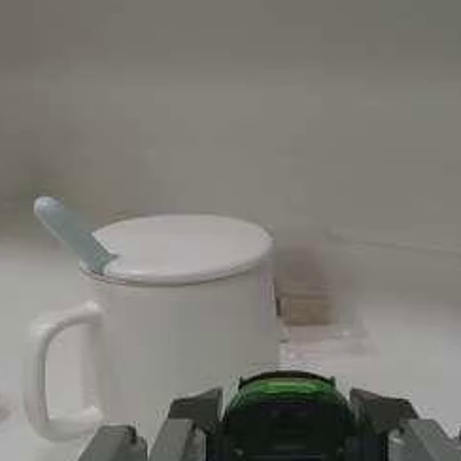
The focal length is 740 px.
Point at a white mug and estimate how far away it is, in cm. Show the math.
Position in the image: (178, 320)
Edges: (31, 334), (274, 313)
Span in pixels = √((274 - 31)² + (334 - 313)²) = 244 px
True span ≈ 10.1 cm
Depth = focal length × true span / span in pixels = 740 × 10.1 / 244 = 30.6 cm
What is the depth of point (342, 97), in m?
0.588
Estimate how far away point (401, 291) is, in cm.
51.4
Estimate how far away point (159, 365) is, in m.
0.299
